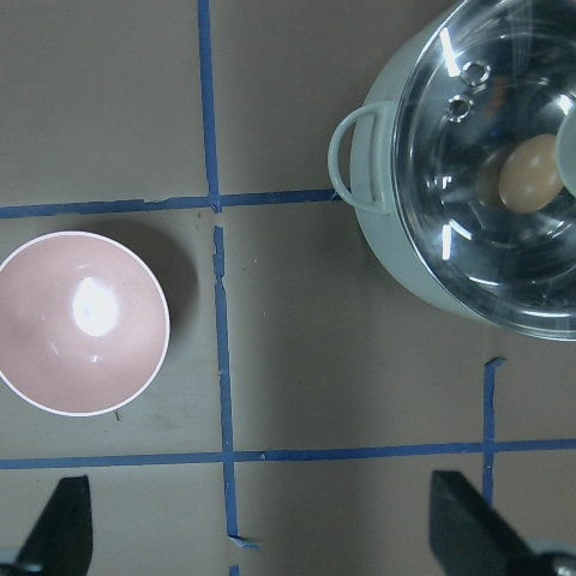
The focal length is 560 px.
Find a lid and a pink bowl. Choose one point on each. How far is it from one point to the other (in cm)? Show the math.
Lid: at (493, 221), depth ≈ 43.4 cm
Pink bowl: at (75, 318), depth ≈ 50.3 cm
Gap in the image plane ≈ 35.3 cm
Depth gap = 50.3 − 43.4 = 6.9 cm
Straight-line distance = √(gap in the image plane² + depth gap²) = √(35.3² + 6.9²) = 36.0 cm
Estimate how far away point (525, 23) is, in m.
0.378
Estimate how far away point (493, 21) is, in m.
0.358
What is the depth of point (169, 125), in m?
0.483
